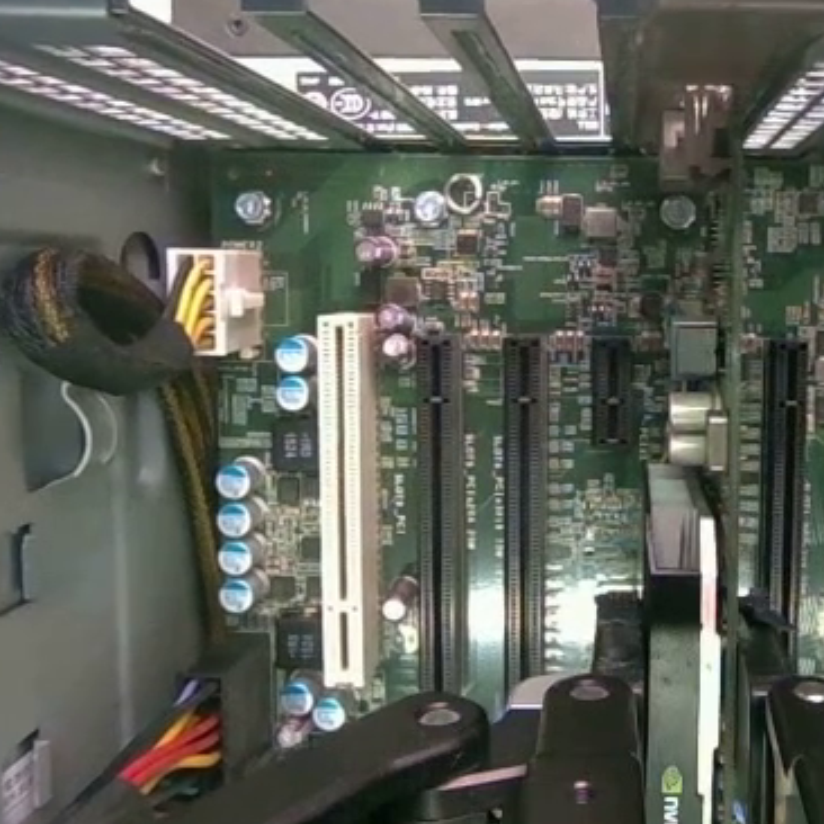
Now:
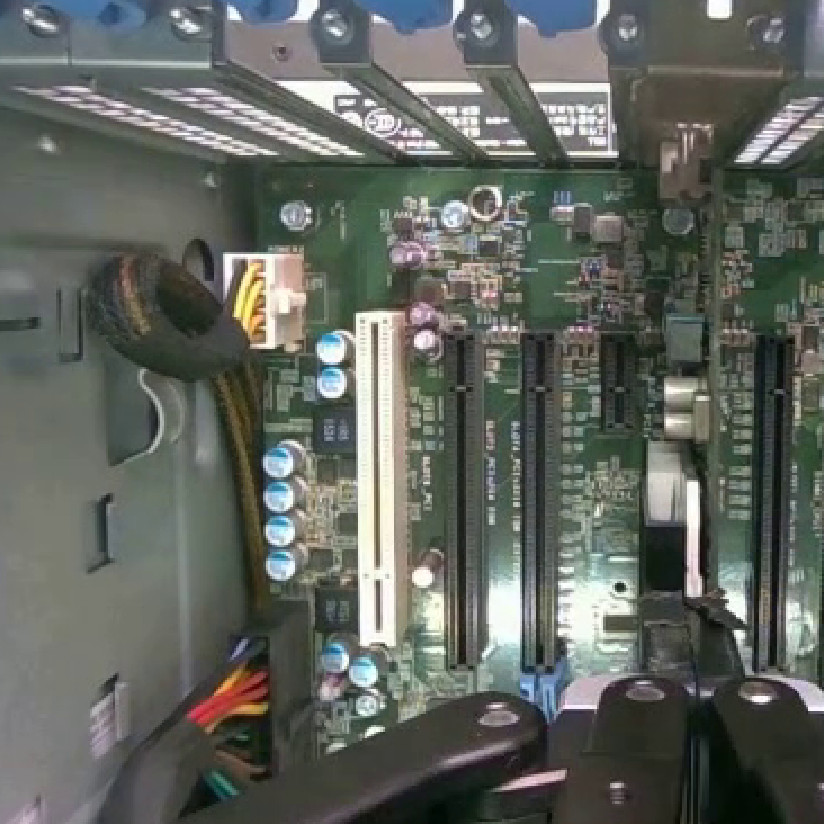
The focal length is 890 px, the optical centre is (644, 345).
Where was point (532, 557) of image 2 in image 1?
[516, 584]
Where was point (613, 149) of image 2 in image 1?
[606, 133]
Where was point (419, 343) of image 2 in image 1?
[390, 348]
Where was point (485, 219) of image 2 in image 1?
[463, 211]
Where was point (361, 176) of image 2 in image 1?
[325, 163]
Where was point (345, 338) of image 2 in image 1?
[307, 343]
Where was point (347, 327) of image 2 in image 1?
[309, 331]
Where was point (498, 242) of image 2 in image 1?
[478, 236]
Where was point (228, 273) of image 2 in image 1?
[172, 271]
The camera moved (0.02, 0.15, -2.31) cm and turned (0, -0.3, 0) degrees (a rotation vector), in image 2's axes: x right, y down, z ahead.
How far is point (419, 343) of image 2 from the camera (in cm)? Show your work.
Same point in image 1: (390, 348)
Lens distortion: small
Corrected for the turn = (390, 348) rotated by (0, 0.3, 0) degrees = (395, 348)
Disparity in x = 395 - 419 = -24 px
Pixels from centre = 395 - 644 = -249 px
Depth = (focal length * move right - pixels from centre * move ahead) / disparity = (890 * 0.02 - (-249) * (-2.31)) / (-24) = (17.8 - 575.19) / (-24) = -557.39 / (-24) = 23.2 cm
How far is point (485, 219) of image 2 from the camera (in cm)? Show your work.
Same point in image 1: (463, 211)
Lens distortion: small
Corrected for the turn = (463, 211) rotated by (0, 0.3, 0) degrees = (468, 211)
Disparity in x = 468 - 485 = -17 px
Pixels from centre = 468 - 644 = -176 px
Depth = (focal length * move right - pixels from centre * move ahead) / disparity = (890 * 0.02 - (-176) * (-2.31)) / (-17) = (17.8 - 406.56) / (-17) = -388.76 / (-17) = 22.9 cm
